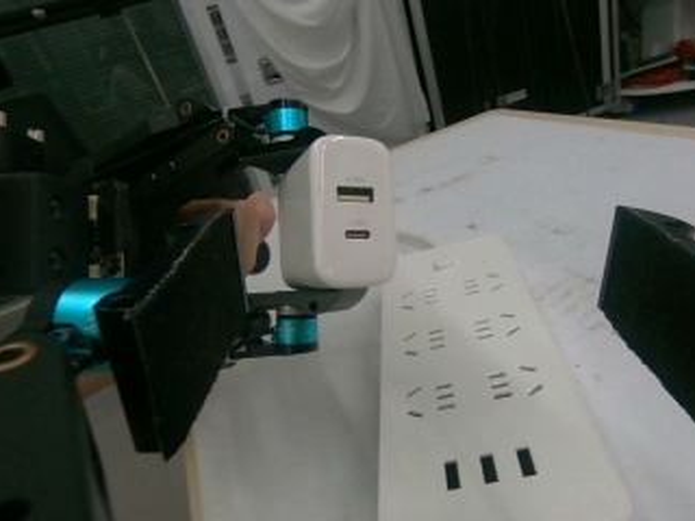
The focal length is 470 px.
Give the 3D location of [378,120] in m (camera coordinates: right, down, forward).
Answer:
(0.133, -0.578, 1.942)

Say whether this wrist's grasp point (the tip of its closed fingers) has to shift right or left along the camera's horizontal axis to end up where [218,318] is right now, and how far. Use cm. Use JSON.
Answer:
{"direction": "left", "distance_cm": 4.4}

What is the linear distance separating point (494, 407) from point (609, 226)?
0.220 m

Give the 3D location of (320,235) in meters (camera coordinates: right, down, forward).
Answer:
(-0.008, -0.007, 0.139)

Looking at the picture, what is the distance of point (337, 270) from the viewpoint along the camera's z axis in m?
0.139

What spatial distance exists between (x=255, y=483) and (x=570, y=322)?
0.194m

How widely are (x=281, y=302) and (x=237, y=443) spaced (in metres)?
0.142

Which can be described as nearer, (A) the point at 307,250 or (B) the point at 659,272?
(B) the point at 659,272

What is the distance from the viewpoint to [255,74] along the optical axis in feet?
6.025

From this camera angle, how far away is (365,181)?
14.4 cm

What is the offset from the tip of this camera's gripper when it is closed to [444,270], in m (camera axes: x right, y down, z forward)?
(0.045, 0.000, 0.194)

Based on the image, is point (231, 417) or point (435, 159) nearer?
point (231, 417)

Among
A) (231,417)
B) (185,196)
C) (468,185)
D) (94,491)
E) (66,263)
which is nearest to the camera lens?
(94,491)

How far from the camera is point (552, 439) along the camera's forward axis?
17.4 centimetres

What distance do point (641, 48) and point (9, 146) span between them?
11.885 ft

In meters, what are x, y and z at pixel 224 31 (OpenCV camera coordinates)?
(-0.448, -0.845, 1.772)

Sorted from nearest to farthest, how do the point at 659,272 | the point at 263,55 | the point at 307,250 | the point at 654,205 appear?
the point at 659,272, the point at 307,250, the point at 654,205, the point at 263,55

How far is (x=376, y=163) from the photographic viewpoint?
0.146 metres

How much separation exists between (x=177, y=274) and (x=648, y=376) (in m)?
0.230

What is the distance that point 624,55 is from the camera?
286.4 cm

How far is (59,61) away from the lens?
215.9 centimetres

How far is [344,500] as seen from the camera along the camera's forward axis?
0.707 ft

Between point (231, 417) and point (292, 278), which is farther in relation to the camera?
point (231, 417)

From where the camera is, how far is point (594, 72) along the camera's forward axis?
2.490 metres

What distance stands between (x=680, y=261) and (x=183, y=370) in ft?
0.289

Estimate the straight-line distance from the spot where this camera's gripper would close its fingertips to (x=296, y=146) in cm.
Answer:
8.5

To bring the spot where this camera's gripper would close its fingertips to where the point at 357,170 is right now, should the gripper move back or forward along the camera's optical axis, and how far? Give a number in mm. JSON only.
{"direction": "forward", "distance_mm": 32}
